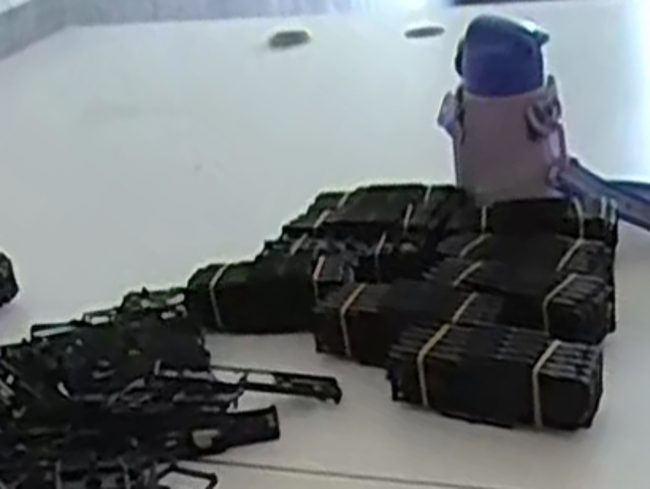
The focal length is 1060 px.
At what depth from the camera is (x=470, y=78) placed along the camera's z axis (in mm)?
919

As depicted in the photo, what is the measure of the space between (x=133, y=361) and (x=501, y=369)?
0.867ft

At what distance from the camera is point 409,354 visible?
67.3cm

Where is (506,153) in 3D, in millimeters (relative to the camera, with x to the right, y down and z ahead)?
(163, -82, 957)

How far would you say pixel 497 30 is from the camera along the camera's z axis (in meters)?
0.891

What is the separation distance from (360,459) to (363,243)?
23.7 centimetres

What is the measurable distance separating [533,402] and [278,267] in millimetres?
234

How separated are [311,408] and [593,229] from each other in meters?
0.281

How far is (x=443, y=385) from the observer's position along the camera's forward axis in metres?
0.666

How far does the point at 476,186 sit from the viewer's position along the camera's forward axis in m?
1.042

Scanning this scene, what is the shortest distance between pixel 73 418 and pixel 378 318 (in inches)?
8.34

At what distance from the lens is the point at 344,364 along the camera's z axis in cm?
73.8

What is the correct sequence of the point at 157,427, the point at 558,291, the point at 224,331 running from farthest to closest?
the point at 224,331 → the point at 558,291 → the point at 157,427

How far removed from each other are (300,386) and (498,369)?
0.456 feet

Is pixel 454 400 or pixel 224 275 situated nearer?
pixel 454 400

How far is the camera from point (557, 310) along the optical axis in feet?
2.292

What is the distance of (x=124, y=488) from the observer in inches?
21.92

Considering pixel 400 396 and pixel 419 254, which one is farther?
pixel 419 254

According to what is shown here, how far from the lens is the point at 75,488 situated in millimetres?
556

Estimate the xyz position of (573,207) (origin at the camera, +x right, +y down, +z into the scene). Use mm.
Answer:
(196, -29, 843)

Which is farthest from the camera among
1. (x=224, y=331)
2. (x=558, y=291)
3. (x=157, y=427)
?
(x=224, y=331)

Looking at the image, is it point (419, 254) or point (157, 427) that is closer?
point (157, 427)

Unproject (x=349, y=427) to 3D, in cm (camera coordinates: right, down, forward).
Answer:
(1.6, 11.6, 66.6)
